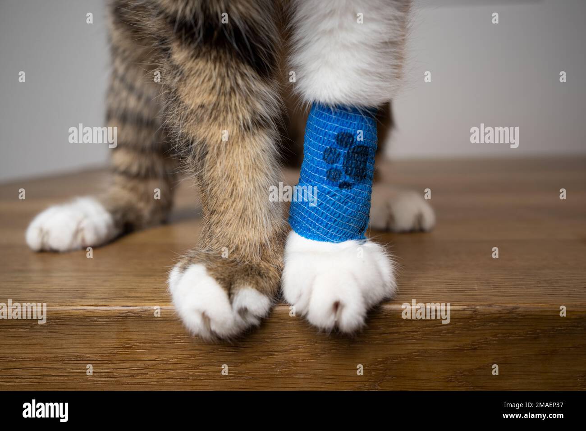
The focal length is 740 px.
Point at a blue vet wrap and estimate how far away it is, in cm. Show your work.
Position in the image: (336, 173)
Edge pixels: (327, 241), (345, 107)
Size in the image = sqrt((345 - 327)^2 + (241 - 107)^2) = 135 px
Real size ≈ 4.9 cm
Distance = focal length * real size / size in the image = 740 * 4.9 / 135 = 26.9 cm
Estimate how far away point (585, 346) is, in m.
0.261
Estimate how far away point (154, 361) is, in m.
0.267
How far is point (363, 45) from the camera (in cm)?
26.2
